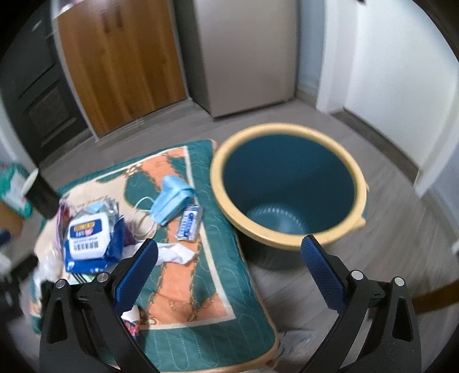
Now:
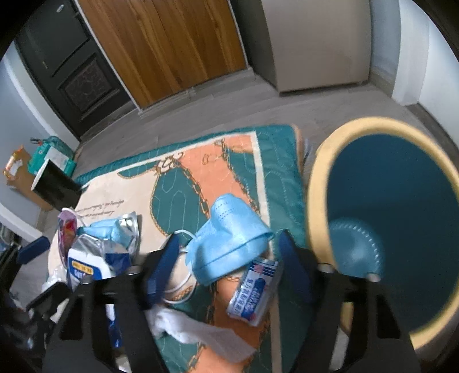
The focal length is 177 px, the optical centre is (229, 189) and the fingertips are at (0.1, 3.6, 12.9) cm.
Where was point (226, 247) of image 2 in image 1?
[170, 195]
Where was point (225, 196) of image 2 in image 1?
[169, 176]
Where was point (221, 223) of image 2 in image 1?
[167, 186]
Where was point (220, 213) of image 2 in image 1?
[166, 181]
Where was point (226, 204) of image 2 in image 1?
[169, 177]
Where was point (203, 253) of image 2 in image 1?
[159, 205]
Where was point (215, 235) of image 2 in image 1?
[164, 194]
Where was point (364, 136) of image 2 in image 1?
[257, 138]
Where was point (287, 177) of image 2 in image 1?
[204, 166]
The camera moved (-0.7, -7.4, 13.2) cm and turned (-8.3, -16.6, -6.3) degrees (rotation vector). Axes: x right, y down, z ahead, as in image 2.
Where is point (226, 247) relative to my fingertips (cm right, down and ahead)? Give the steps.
Same point in image 1: (170, 195)
Lens distortion: small
With the camera's turn undone = (170, 195) rotated by (8.3, 16.6, 6.3) degrees = (224, 166)
Parallax in y = 166 - 247 = -81 px
Pixels from centre = 166 - 189 = -23 px
Depth = (focal length * move down - pixels from centre * move ahead) / parallax = (177 * (-7.4) - (-23) * 13.2) / (-81) = (-1309.8 - (-303.6)) / (-81) = -1006.2 / (-81) = 12.4 cm
Right of the camera = (x - centre x) * depth / focal length = (226 - 229) * 12.4 / 177 = -0.2 cm
Down from the camera = (y - centre y) * depth / focal length = (247 - 189) * 12.4 / 177 = 4.1 cm
From the fingertips = (right, down, depth) - fingertips = (-0.2, 4.1, 12.4) - (0.1, 3.6, 12.9) = (-0.3, 0.5, -0.5) cm
Would the fingertips close on that exact spot? yes
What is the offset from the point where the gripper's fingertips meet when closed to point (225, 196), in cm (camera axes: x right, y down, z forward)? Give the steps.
Same point in image 1: (169, 176)
Lens distortion: small
With the camera's turn undone = (169, 176) rotated by (8.3, 16.6, 6.3) degrees = (225, 147)
Parallax in y = 147 - 196 = -49 px
Pixels from centre = 147 - 189 = -42 px
Depth = (focal length * move down - pixels from centre * move ahead) / parallax = (177 * (-7.4) - (-42) * 13.2) / (-49) = (-1309.8 - (-554.4)) / (-49) = -755.4 / (-49) = 15.4 cm
Right of the camera = (x - centre x) * depth / focal length = (225 - 229) * 15.4 / 177 = -0.3 cm
Down from the camera = (y - centre y) * depth / focal length = (196 - 189) * 15.4 / 177 = 0.6 cm
From the fingertips = (right, down, depth) - fingertips = (-0.3, 0.6, 15.4) - (0.1, 3.6, 12.9) = (-0.4, -3.0, 2.5) cm
Would the fingertips close on that exact spot? no
